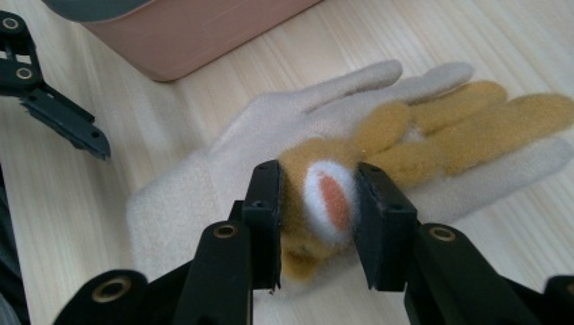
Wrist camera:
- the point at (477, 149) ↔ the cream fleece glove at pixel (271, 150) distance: 3.1 inches
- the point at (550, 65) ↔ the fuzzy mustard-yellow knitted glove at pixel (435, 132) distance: 6.0 inches
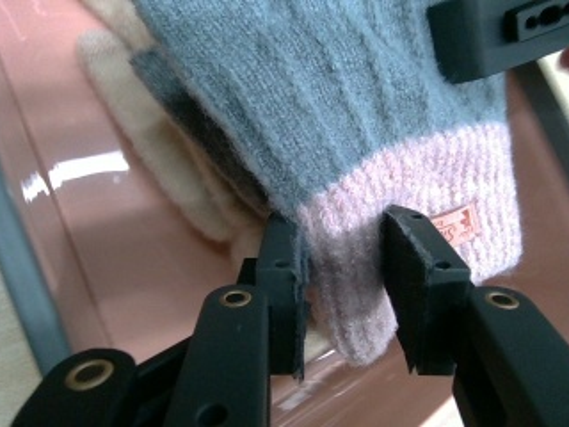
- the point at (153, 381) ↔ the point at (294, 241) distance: 1.5 inches
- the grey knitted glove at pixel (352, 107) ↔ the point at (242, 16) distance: 1.2 inches
